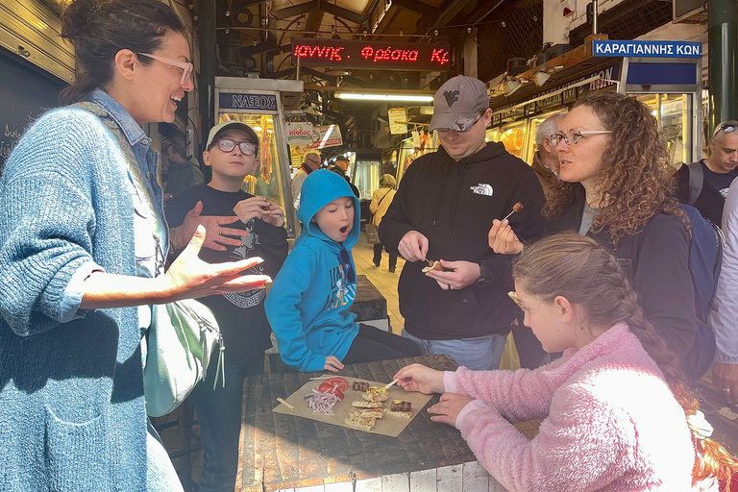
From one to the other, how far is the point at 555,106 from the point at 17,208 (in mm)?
7479

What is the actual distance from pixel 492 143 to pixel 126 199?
1.87 metres

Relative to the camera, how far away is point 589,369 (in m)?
1.24

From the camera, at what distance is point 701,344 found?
5.74ft

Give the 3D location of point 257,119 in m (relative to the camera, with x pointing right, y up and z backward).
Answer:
(-1.37, 1.54, -6.14)

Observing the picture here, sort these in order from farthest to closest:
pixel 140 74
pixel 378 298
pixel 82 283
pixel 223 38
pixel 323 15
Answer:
pixel 323 15
pixel 223 38
pixel 378 298
pixel 140 74
pixel 82 283

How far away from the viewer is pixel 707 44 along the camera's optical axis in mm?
5758

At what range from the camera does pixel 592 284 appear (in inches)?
54.6

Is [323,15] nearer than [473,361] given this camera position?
No

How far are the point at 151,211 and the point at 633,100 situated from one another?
1621 mm

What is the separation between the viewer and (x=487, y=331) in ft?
7.75

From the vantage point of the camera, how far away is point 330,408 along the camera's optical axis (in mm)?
1553

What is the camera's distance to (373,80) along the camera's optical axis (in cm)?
1298

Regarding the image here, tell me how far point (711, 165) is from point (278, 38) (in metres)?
12.4

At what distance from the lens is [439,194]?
2.50m

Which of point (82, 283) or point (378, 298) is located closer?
point (82, 283)

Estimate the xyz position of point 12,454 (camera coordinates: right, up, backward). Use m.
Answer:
(-0.74, -0.43, -1.05)

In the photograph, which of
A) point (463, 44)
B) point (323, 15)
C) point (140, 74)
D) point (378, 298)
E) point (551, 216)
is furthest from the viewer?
point (323, 15)

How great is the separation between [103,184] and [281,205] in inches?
195

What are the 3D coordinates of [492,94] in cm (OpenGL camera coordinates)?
(210, 257, -855)

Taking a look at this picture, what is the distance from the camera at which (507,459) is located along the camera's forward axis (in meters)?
1.24

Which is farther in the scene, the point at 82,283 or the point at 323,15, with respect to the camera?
the point at 323,15

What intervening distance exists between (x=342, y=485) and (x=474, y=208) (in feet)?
4.99
